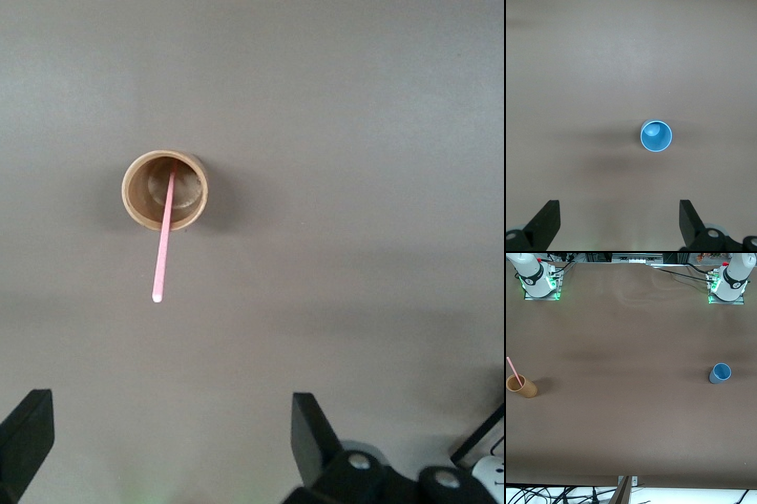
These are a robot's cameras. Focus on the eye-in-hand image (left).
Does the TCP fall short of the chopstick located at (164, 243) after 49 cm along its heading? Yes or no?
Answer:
no
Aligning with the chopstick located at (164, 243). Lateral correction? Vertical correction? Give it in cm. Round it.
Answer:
2 cm left, 4 cm up
